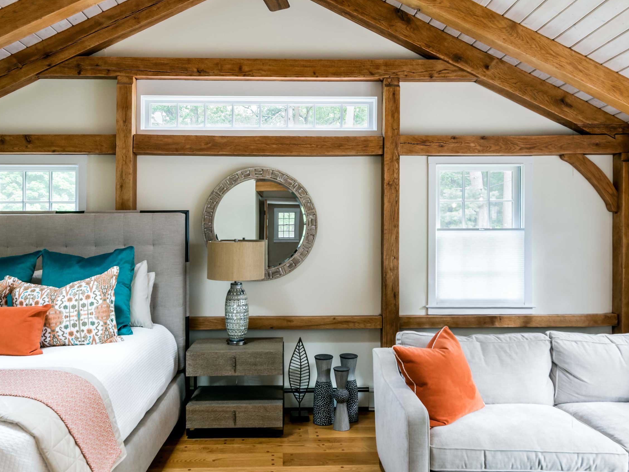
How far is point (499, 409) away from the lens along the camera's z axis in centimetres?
284

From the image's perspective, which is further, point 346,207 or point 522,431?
point 346,207

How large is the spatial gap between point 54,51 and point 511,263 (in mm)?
4086

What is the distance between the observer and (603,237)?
457 cm

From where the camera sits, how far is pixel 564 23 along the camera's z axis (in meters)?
3.44

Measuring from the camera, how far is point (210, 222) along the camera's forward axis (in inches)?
161

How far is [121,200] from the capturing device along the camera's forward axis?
3.95 meters

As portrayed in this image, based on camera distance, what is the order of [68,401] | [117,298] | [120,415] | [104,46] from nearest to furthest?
[68,401]
[120,415]
[117,298]
[104,46]

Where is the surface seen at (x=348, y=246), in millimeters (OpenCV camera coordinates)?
(265, 78, 4273)

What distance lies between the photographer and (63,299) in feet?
9.69

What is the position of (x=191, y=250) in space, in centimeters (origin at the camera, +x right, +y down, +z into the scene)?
(-101, 11, 411)

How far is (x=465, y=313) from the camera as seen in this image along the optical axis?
440cm

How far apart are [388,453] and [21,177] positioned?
3486 mm

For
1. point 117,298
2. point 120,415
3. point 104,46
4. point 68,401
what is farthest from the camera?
point 104,46

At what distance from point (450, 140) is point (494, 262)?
1.07m

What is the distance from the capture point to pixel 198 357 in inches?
142

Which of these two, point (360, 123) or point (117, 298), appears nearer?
point (117, 298)

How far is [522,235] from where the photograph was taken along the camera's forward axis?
14.7 ft

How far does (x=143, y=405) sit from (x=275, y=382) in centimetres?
154

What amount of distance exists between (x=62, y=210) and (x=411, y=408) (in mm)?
3118

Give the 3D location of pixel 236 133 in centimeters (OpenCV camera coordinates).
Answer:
(-64, -83, 414)

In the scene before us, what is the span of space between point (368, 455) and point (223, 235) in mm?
1919

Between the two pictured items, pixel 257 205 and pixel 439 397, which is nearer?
pixel 439 397
